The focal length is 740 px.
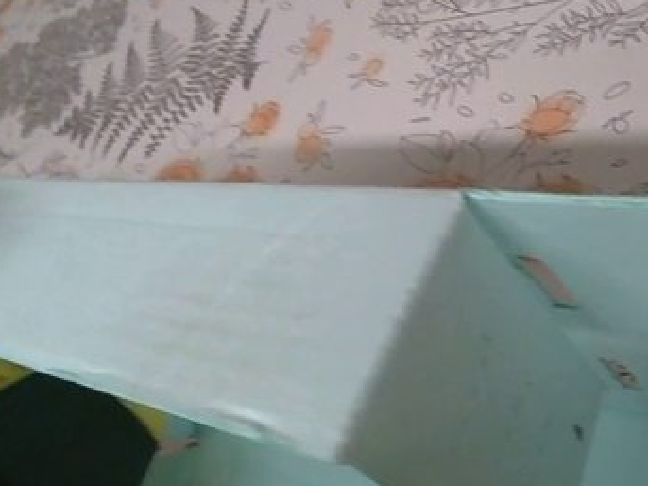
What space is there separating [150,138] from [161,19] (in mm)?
92

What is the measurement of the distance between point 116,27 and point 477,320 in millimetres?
422

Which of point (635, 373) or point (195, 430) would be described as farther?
point (195, 430)

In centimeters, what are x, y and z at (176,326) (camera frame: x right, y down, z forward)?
(-2.1, 1.2, 10.9)

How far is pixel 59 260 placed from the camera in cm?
13.9

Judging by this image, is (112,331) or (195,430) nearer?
(112,331)

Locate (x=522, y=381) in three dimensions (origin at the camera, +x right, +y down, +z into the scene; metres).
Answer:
(0.029, 0.020, 0.105)

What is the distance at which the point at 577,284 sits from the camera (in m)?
0.112

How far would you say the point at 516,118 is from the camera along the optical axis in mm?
246

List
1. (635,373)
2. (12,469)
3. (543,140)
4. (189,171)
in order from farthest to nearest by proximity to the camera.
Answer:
(189,171) → (543,140) → (12,469) → (635,373)

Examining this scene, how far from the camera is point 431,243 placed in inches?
3.63

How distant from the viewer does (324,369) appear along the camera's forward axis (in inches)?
3.49

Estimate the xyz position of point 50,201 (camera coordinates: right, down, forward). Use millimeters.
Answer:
(-55, -8, 156)

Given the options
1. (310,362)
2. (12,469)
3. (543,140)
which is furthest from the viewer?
(543,140)

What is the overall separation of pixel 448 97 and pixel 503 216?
7.06 inches

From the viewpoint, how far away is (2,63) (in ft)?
1.803

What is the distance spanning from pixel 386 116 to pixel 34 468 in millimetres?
173

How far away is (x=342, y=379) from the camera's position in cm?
8.6

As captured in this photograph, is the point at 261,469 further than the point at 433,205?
Yes

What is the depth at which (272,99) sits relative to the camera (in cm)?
33.5

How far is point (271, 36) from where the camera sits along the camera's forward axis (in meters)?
0.358

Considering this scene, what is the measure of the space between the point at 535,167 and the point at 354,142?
3.20 inches
